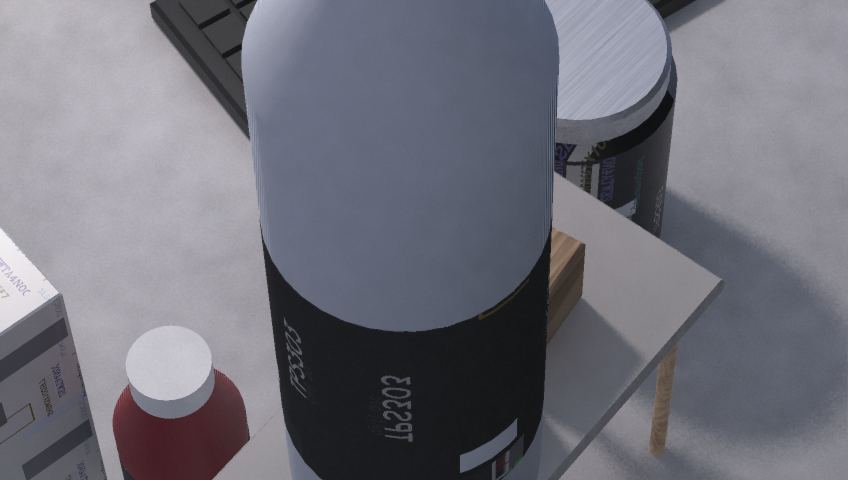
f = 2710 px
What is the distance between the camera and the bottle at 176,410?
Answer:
37.1 inches.
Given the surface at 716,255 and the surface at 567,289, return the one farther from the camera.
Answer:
The surface at 716,255.
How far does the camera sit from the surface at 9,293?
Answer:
36.9 inches.
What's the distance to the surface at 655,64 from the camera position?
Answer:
40.2 inches.
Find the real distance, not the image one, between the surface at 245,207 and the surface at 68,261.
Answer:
3.0 inches.
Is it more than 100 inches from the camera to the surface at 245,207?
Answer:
No.
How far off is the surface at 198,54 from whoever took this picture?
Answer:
45.8 inches.
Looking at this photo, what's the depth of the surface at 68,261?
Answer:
44.3 inches.
